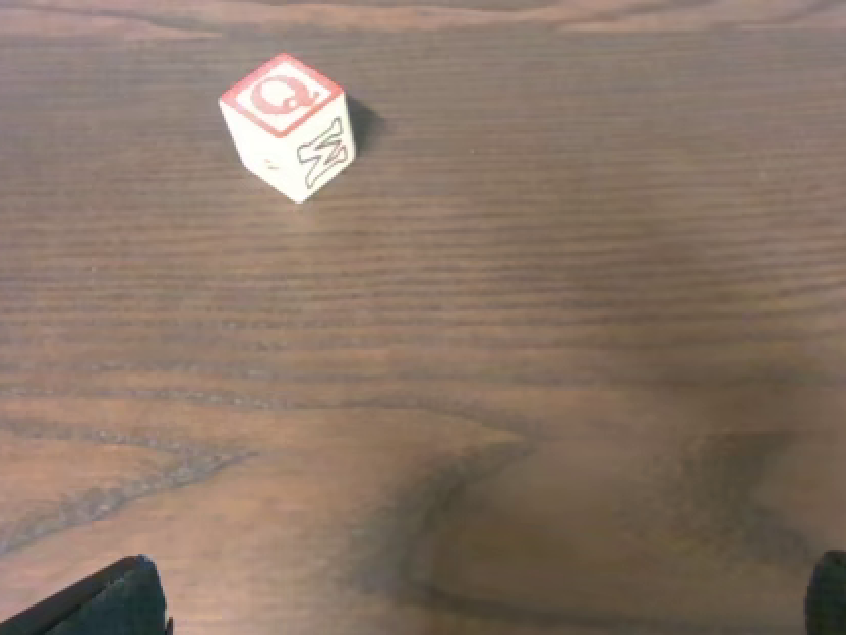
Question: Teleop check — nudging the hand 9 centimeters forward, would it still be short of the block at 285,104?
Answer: yes

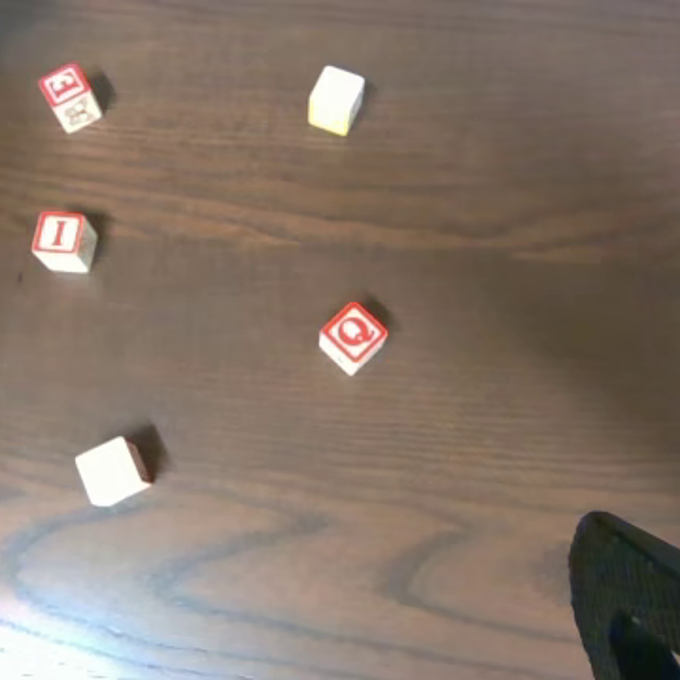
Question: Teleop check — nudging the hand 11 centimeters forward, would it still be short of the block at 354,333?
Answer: yes

